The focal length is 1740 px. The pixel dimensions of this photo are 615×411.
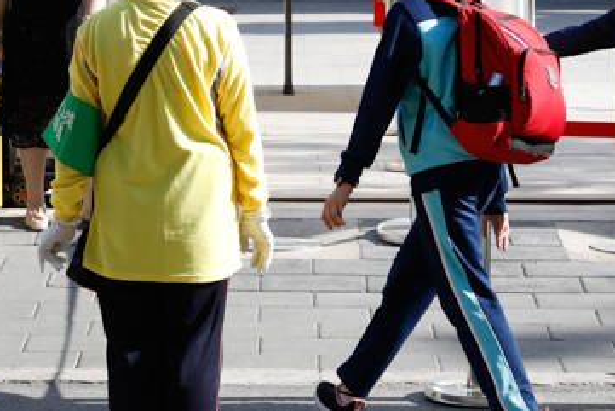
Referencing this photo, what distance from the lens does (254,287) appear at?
307 inches

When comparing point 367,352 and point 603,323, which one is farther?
point 603,323

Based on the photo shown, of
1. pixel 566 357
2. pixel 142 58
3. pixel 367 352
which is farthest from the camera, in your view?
pixel 566 357

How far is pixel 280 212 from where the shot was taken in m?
9.48

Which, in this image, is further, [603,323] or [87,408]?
[603,323]

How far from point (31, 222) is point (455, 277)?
12.9ft

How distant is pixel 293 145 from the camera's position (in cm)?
1200

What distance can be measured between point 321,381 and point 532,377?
0.88 metres

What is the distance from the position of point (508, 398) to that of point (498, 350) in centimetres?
15

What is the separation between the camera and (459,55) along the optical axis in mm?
5331

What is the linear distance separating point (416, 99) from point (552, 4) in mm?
25790

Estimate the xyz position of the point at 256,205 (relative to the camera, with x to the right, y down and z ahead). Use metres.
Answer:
(-0.14, 0.00, 4.87)

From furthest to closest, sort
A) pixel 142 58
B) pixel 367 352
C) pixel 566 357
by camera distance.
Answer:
1. pixel 566 357
2. pixel 367 352
3. pixel 142 58

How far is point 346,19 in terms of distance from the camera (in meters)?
26.9

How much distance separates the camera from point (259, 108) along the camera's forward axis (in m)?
14.2

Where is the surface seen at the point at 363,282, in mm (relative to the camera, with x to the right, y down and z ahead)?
(252, 344, 7914)

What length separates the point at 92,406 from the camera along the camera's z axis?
6.12m

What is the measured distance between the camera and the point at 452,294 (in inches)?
213

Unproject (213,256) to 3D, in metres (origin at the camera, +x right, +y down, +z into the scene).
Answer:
(-0.26, 0.14, 4.77)

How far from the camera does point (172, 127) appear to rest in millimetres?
4728

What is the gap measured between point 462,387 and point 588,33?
1331mm

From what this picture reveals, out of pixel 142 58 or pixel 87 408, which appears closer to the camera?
pixel 142 58

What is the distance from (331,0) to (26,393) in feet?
86.3
